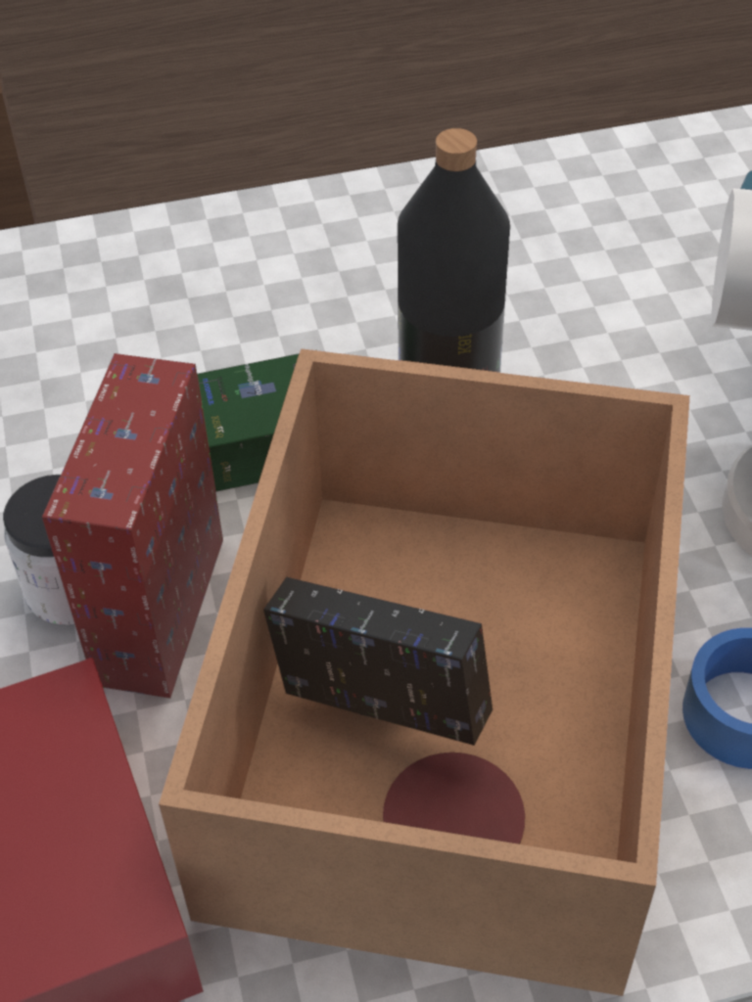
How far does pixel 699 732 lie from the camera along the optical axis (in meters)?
1.089

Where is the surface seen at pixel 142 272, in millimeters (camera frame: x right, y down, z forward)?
(-232, -228, 1452)

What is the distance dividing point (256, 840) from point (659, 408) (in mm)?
446

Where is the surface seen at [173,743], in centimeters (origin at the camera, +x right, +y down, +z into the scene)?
(-15.4, 18.4, 110.8)

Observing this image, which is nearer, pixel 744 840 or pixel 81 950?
pixel 81 950

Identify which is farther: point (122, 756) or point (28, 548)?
point (28, 548)

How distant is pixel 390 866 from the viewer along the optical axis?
0.893 metres

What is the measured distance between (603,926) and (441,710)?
191mm

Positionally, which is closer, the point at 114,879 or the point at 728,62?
the point at 114,879

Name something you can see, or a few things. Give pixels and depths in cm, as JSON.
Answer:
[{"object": "coaster", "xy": [456, 798], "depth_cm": 106.6}]

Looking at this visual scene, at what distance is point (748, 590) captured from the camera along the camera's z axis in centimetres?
119.0

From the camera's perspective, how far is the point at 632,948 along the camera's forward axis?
918 millimetres

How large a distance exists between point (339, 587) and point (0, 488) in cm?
31.9

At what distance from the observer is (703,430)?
1304 mm

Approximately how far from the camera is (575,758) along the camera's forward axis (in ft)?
3.577

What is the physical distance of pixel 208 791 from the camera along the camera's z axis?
37.86 inches

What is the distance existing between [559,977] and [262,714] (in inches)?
11.67

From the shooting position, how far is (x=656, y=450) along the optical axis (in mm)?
1132
